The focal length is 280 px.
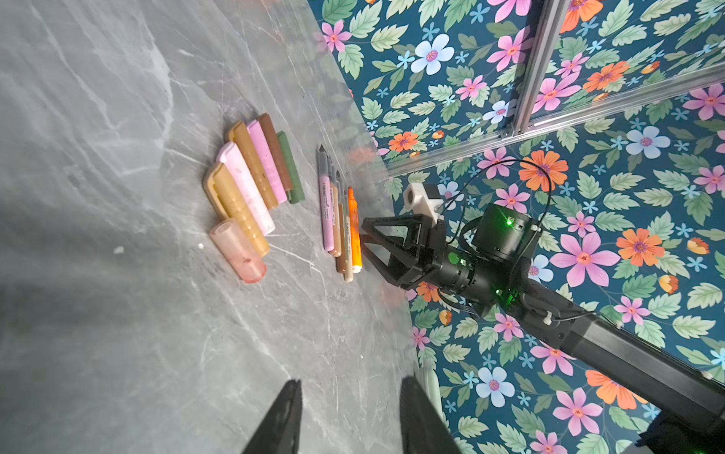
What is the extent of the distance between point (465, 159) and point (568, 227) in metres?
0.330

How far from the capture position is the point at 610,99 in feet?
2.613

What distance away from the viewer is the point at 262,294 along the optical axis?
187mm

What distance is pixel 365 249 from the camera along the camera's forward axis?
39.8 cm

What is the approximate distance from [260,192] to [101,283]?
0.105m

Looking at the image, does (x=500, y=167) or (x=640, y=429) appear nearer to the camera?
(x=640, y=429)

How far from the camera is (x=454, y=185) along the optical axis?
0.897 metres

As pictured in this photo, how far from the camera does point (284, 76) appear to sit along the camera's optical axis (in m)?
0.294

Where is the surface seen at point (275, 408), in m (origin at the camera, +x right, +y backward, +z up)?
(-0.024, -0.077, -0.047)

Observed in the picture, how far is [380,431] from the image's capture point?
0.354 metres

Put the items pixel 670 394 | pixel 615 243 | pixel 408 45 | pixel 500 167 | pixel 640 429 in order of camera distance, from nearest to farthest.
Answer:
pixel 670 394
pixel 408 45
pixel 640 429
pixel 615 243
pixel 500 167

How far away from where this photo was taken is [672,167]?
2.395ft

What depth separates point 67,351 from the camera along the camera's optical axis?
88 millimetres

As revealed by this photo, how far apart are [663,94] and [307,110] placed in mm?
965

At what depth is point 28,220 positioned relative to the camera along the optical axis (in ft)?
0.280

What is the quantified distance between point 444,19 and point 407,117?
23.9cm

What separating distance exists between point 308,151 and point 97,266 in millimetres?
236

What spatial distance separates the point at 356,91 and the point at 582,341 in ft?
1.914

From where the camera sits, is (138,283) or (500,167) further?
(500,167)

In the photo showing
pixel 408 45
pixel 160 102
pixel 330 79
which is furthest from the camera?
pixel 408 45

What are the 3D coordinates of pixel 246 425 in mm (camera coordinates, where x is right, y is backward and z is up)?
(-64, -151, -102)

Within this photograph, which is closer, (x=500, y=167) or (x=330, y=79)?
(x=330, y=79)

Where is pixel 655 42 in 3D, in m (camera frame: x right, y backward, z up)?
(0.646, -0.656, 0.379)
